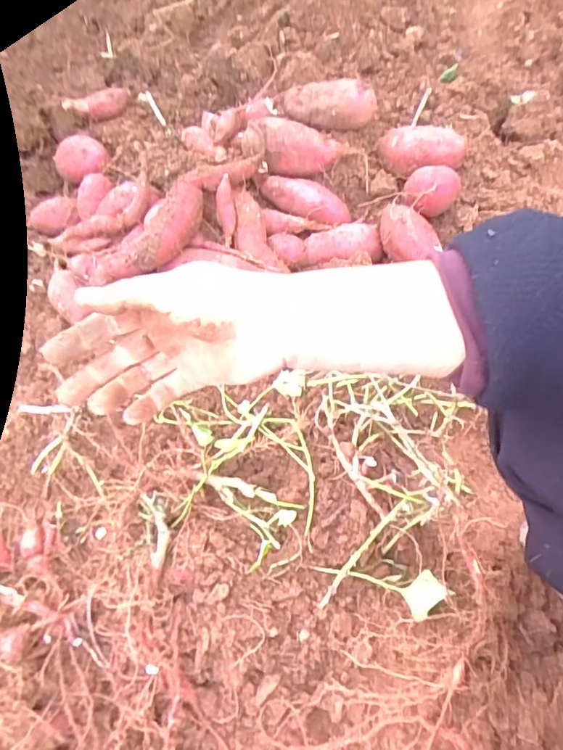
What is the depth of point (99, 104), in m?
0.884
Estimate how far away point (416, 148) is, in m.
0.770
